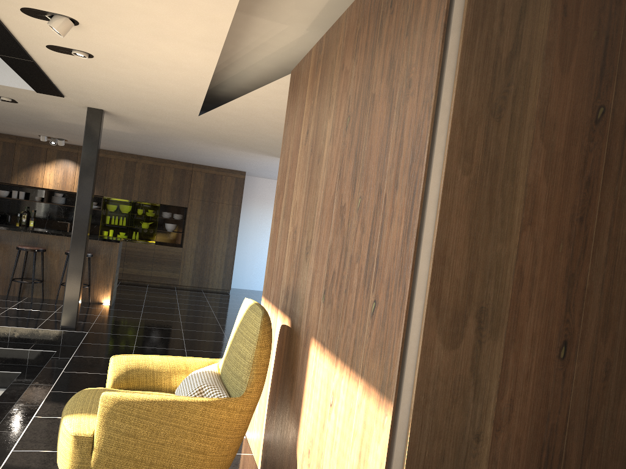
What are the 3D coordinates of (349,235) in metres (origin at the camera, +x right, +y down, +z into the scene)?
(0.16, -0.03, 2.31)

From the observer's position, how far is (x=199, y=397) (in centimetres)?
281

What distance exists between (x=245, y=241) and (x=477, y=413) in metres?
11.3

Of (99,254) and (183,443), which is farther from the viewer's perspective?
(99,254)

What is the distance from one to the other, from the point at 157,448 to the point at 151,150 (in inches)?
333

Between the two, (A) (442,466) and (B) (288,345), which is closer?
(A) (442,466)

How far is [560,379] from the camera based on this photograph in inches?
73.6

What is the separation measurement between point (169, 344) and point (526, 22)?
18.5 ft

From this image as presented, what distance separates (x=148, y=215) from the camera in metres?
11.8

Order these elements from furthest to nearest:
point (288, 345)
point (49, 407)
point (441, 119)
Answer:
1. point (49, 407)
2. point (288, 345)
3. point (441, 119)

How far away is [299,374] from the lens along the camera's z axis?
278 cm

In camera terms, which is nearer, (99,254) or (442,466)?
(442,466)

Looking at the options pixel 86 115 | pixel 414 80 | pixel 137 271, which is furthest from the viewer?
pixel 137 271

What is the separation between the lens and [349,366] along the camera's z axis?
6.97ft

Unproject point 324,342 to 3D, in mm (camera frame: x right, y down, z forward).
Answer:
(51, 459, 2463)

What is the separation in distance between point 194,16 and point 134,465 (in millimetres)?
2445

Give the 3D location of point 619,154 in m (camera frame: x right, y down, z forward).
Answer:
(1.07, -0.30, 1.89)

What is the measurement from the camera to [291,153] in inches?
143

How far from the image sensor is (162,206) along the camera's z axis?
40.3 ft

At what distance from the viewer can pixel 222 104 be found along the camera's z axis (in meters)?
6.88

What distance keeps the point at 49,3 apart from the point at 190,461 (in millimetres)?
2758

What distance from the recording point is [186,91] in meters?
5.05

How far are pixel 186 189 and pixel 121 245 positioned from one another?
9.85ft
